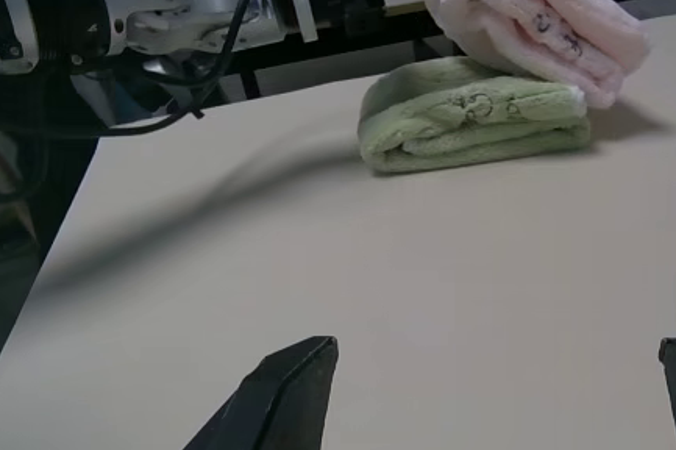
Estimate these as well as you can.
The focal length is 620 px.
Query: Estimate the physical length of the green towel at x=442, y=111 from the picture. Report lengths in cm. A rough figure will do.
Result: 17
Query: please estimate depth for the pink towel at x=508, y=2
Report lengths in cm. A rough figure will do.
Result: 43
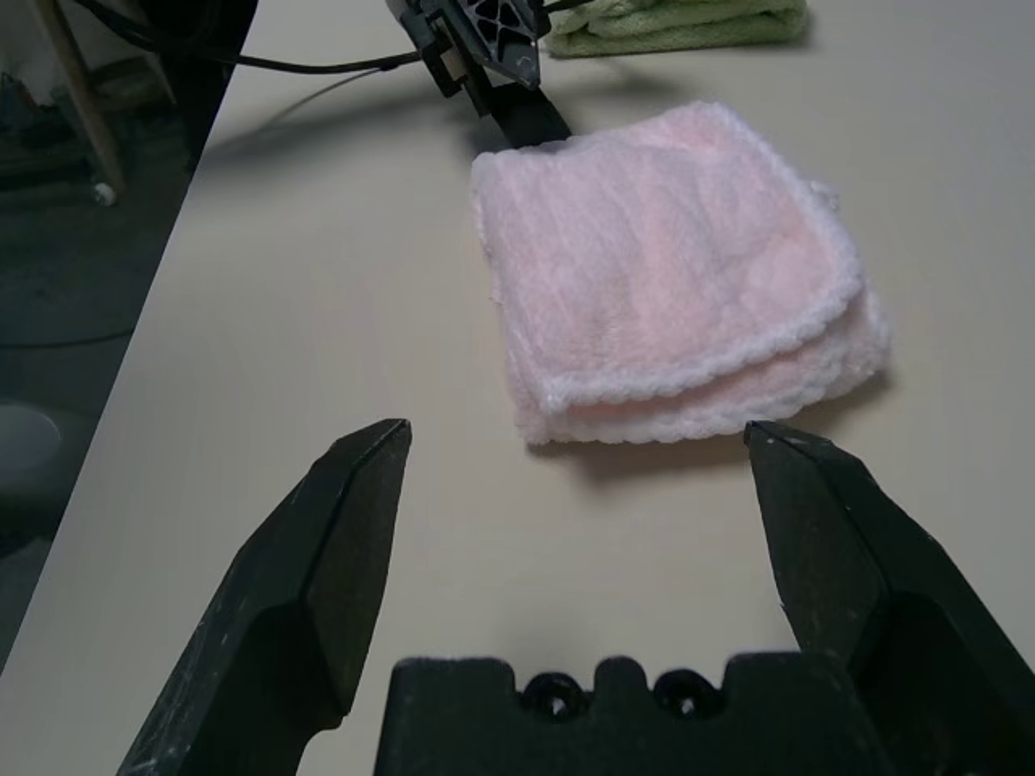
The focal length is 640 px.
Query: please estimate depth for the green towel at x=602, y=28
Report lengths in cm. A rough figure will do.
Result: 39
